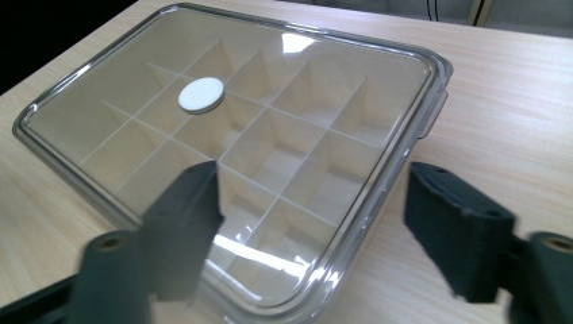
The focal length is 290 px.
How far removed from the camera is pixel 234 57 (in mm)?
321

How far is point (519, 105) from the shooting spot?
0.252 meters

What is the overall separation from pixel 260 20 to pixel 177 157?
0.145 meters

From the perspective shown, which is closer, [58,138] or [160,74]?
[58,138]

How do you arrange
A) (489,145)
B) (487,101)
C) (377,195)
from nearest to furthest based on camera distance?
1. (377,195)
2. (489,145)
3. (487,101)

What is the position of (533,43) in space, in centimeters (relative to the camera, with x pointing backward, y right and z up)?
(-28.9, 24.4, 11.7)

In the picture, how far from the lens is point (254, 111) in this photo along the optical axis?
257 mm

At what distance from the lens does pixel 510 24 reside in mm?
1286

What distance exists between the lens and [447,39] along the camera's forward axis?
31.7cm

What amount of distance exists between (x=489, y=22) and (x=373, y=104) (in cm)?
147.8

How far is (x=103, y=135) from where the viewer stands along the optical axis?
11.68 inches

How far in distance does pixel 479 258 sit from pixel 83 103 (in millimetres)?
327

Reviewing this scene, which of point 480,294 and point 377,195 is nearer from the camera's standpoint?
point 480,294

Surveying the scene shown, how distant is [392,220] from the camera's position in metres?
0.217

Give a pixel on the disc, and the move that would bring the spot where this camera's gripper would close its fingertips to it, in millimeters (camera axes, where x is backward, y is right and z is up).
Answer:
(202,92), offset (-104, -71, 58)

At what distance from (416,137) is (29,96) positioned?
1.710 feet

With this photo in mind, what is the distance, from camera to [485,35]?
308 millimetres

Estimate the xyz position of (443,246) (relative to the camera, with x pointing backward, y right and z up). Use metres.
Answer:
(-0.080, 0.043, -0.023)
